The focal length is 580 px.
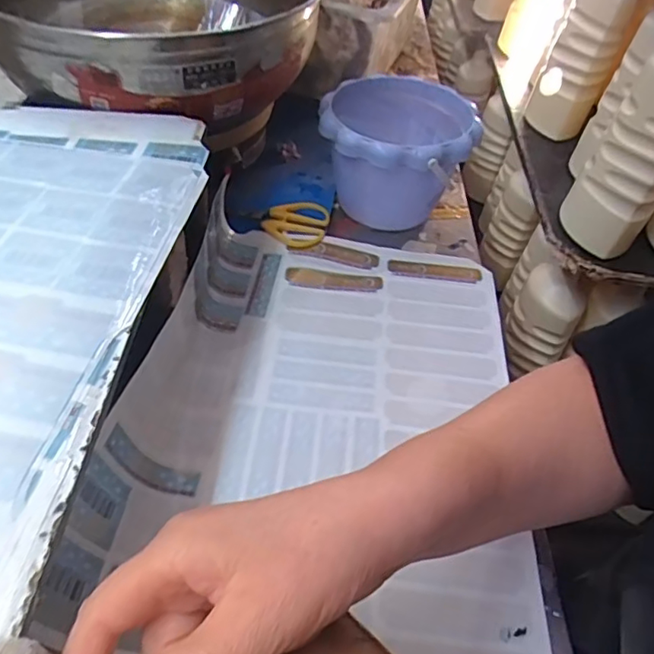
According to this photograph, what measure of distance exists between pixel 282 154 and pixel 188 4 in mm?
185

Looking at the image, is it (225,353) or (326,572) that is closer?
(326,572)

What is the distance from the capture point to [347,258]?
58.0 centimetres

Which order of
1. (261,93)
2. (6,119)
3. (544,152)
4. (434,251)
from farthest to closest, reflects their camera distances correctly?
1. (544,152)
2. (434,251)
3. (261,93)
4. (6,119)

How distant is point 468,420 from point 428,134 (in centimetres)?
40.3

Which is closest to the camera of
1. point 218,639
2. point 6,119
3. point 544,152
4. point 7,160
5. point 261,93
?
point 218,639

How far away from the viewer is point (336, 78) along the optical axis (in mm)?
753

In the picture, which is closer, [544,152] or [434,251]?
[434,251]

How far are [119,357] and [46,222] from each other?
0.428 feet

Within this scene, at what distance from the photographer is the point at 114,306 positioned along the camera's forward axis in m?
0.340

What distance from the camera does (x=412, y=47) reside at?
988 millimetres

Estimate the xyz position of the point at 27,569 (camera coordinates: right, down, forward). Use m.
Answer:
(-0.126, 0.103, 0.245)

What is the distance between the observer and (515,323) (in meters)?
0.730

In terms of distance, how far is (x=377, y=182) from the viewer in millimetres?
559

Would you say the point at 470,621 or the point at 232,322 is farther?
the point at 232,322

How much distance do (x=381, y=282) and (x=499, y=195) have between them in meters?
0.513

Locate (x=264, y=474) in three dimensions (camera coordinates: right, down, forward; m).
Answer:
(-0.045, 0.105, 0.415)

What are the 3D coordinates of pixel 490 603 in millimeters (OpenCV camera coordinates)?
(104, 175, 367)

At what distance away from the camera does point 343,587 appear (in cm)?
21.2

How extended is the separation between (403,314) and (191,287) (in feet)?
0.629

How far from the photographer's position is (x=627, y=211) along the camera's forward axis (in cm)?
53.3

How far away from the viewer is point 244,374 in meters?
0.477

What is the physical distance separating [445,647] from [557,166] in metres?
0.566
